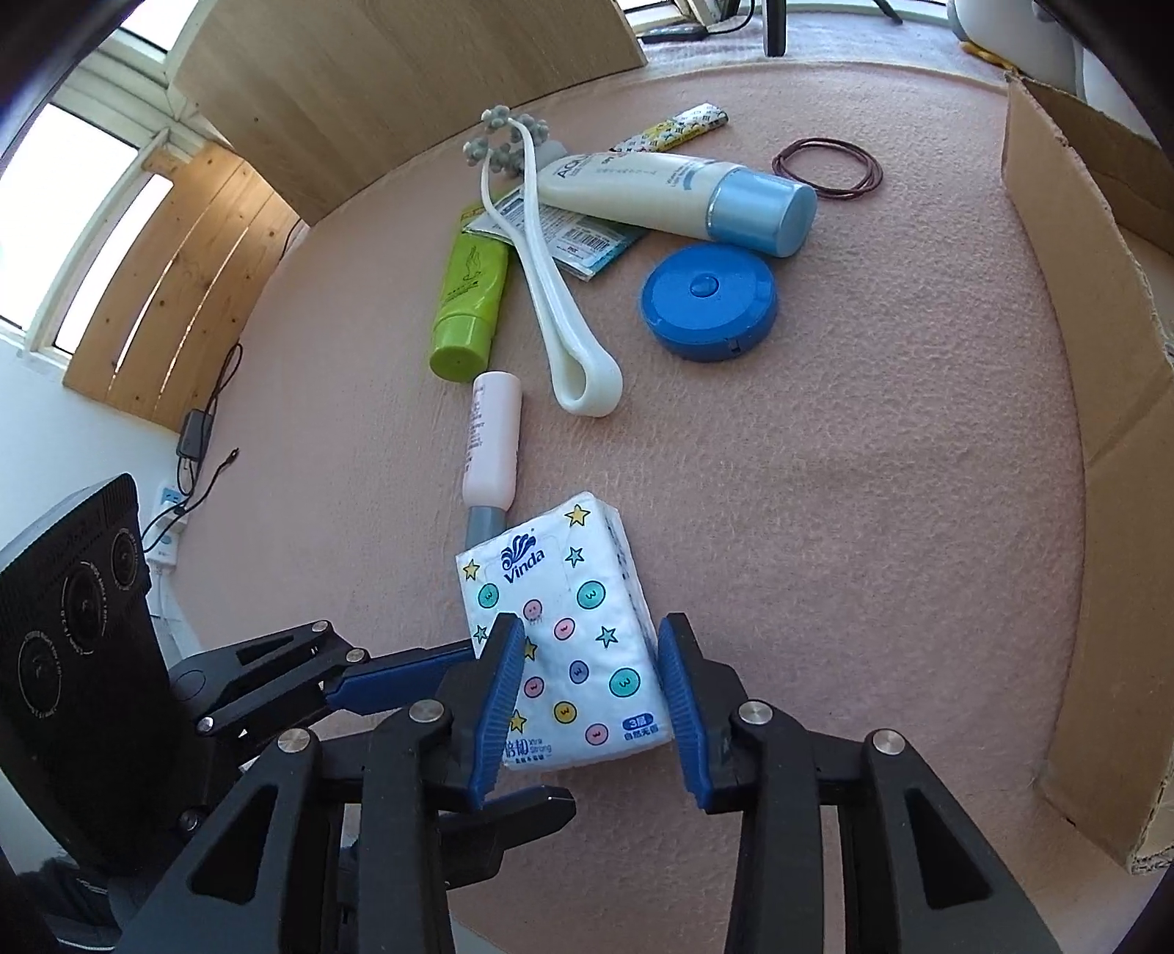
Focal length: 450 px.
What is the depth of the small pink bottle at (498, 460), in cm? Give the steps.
True size ≈ 1.9 cm
Endpoints: (466, 458), (517, 462)
Size in pixels = √((517 - 466)² + (462 - 458)²) = 51 px
Distance from the camera = focal length × true size / size in pixels = 450 × 1.9 / 51 = 16.8 cm
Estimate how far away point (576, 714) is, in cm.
11.4
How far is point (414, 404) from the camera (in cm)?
22.0
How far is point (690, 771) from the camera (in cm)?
7.4
